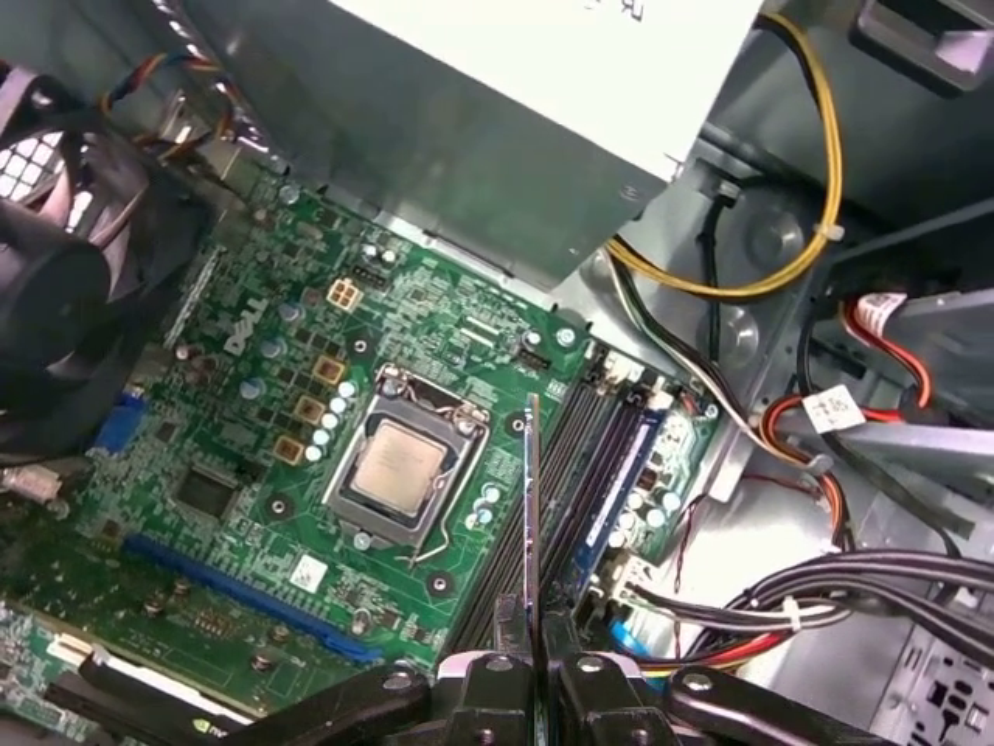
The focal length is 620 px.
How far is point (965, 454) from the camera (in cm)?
16.0
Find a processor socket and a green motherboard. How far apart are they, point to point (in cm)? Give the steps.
Processor socket: pixel (420, 439), depth ≈ 25.8 cm
Green motherboard: pixel (344, 358), depth ≈ 26.1 cm
Gap in the image plane ≈ 4.7 cm
Depth gap = 26.1 - 25.8 = 0.3 cm
Distance = √(gap in the image plane² + depth gap²) = √(4.7² + 0.3²) = 4.7 cm
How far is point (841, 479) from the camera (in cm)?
25.8
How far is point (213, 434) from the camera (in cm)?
25.6
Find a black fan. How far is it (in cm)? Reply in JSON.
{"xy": [90, 291], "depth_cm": 16.5}
